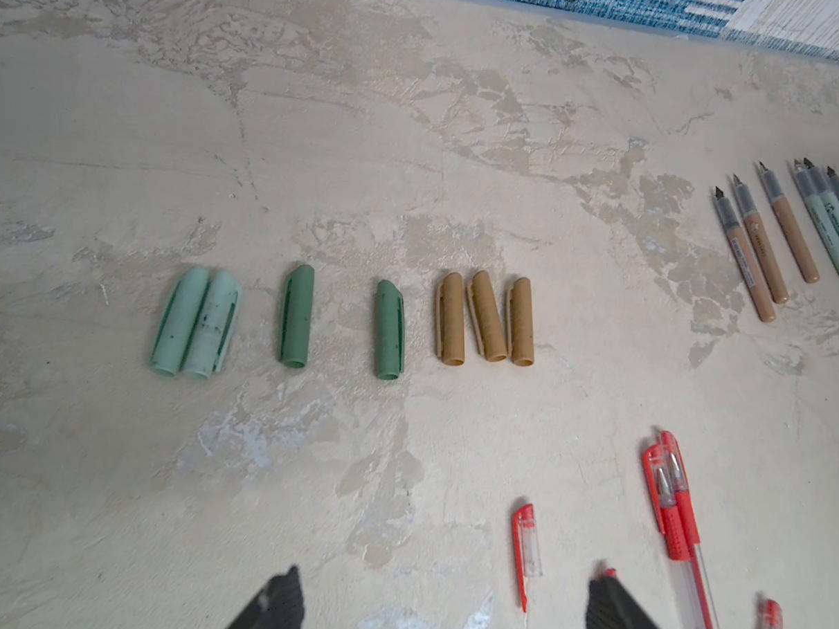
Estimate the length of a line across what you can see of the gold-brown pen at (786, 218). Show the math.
Actual size ≈ 12.5 cm
Opposite edges: (762, 162), (814, 282)
Size in pixels = √((814 - 762)² + (282 - 162)²) = 131 px
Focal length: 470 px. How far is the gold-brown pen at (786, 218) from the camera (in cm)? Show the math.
Distance from the camera = focal length · actual size / size in pixels = 470 · 12.5 / 131 = 44.8 cm
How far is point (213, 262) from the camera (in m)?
0.276
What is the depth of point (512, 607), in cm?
25.5
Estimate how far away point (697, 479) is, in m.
0.318
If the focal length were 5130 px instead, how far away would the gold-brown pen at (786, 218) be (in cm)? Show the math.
Distance from the camera = focal length · actual size / size in pixels = 5130 · 12.5 / 131 = 489.5 cm
